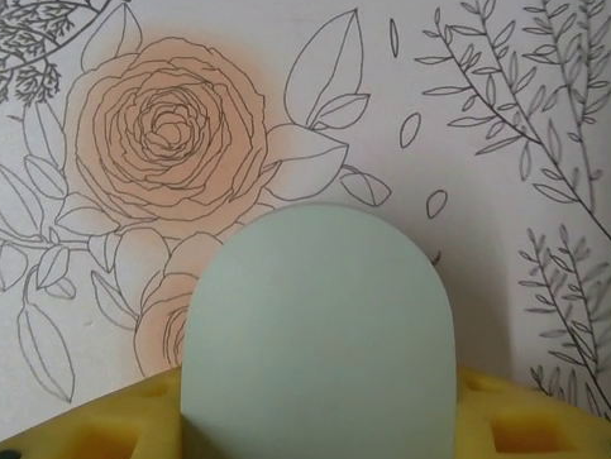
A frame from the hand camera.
Of the spot at [472, 220] and the mint case at [316, 344], which sits deeper in the scene? Answer: spot at [472, 220]
Can you tell me which is farther away, the spot at [180, 297] or the spot at [235, 405]? Answer: spot at [180, 297]
How distant is the spot at [180, 297] from the mint case at [316, 344] in millimetres? Leave out the unit. Answer: 38
Along the viewing direction, how far away is the spot at [213, 130] in millimetres? Leave out the unit. Answer: 98
Can you tell how far the spot at [235, 47] is from the camera in millimetres? Leave out the unit. Answer: 97
Is the spot at [289, 135] more in the foreground than the spot at [197, 376]? Answer: no
